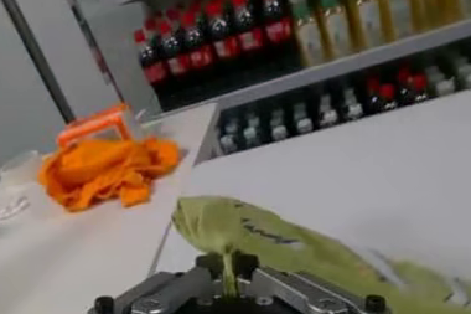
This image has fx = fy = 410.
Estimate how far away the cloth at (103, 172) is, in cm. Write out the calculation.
Real size ≈ 23.6 cm
Edge pixels: (40, 180), (175, 165)
Size in pixels = √((175 − 40)² + (180 − 165)²) = 136 px
Depth = focal length × real size ÷ size in pixels = 410 × 23.6 ÷ 136 = 71.1 cm
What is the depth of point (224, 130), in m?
1.304
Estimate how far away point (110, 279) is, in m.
0.490
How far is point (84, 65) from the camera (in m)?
1.769
